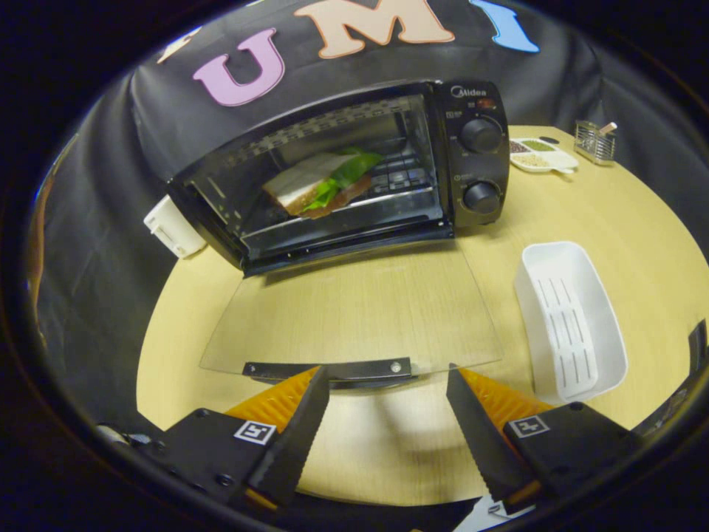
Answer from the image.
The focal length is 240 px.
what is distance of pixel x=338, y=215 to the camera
Approx. 26.9 centimetres
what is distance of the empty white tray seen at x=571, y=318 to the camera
Approx. 14.9 centimetres
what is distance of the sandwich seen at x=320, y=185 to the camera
Approx. 23.2 centimetres
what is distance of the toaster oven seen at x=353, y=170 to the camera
Approx. 23.9 centimetres
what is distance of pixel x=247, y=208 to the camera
Approx. 30.7 centimetres
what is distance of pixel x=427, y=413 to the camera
Approx. 15.6 centimetres
